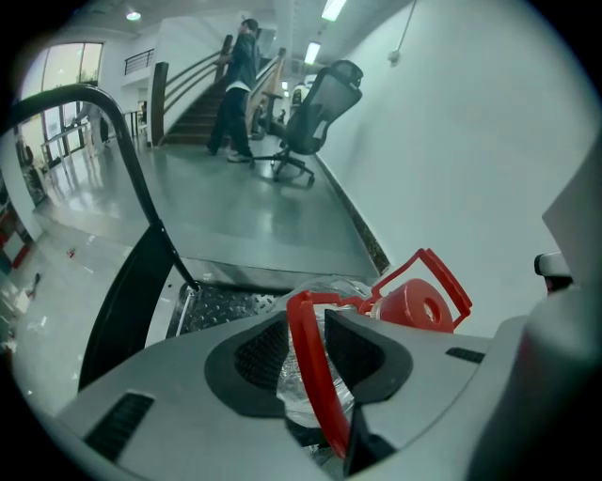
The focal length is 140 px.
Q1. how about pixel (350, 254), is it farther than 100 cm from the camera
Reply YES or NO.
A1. NO.

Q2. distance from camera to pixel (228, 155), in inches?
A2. Roughly 55.3 in.

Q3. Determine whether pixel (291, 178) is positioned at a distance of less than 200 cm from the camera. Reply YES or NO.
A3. YES.

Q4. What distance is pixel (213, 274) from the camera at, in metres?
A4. Roughly 0.516 m.

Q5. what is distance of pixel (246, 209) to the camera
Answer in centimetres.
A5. Roughly 78.2 cm.

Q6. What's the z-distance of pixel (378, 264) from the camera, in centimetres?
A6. Roughly 69.4 cm.

